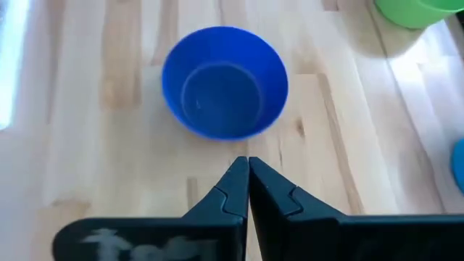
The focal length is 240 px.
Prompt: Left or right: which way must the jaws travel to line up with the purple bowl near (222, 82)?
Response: left

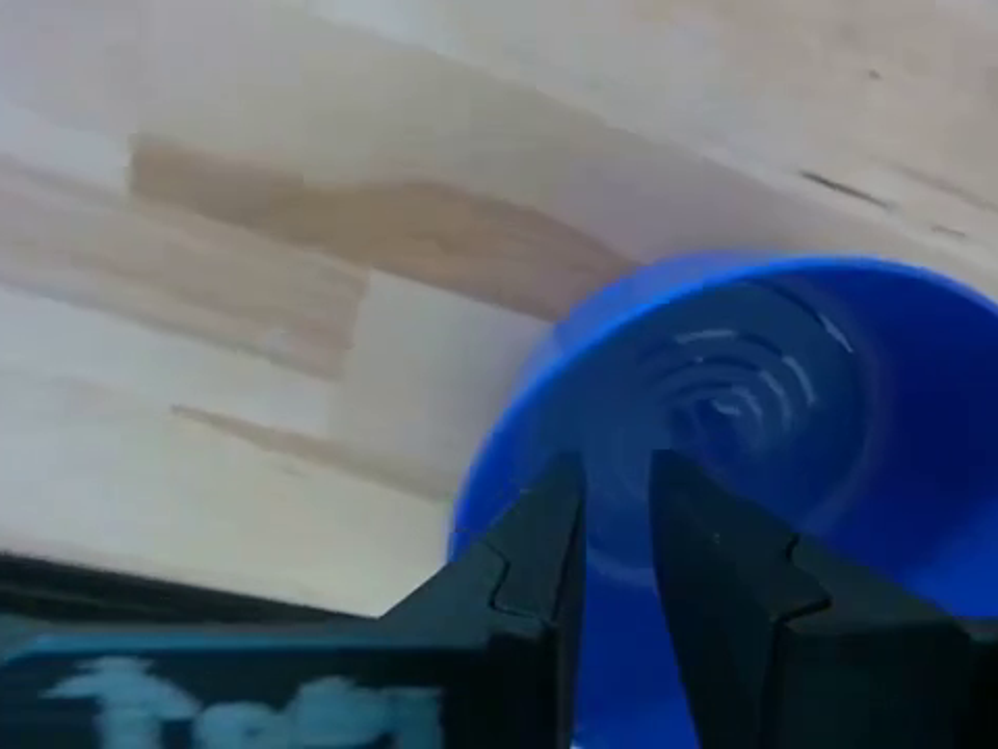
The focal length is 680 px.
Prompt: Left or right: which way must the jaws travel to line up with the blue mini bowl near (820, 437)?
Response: right

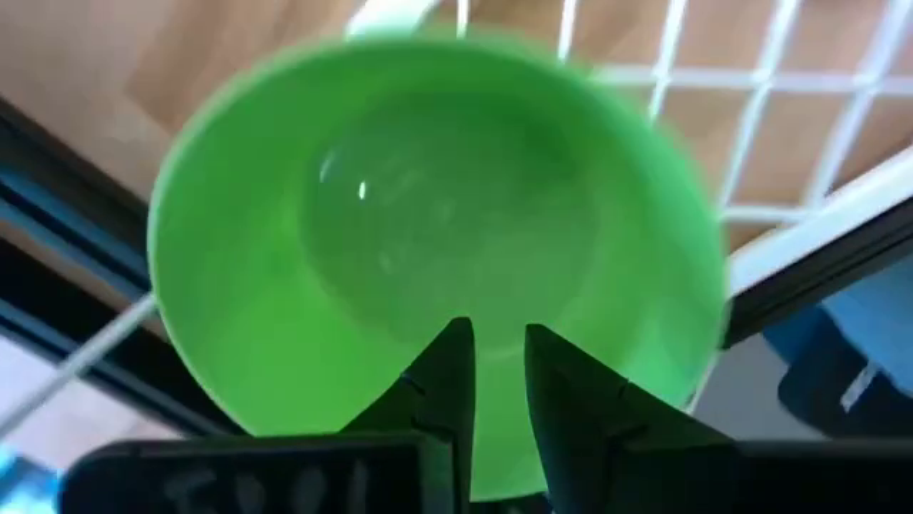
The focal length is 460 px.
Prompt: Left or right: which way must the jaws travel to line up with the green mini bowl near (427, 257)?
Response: left

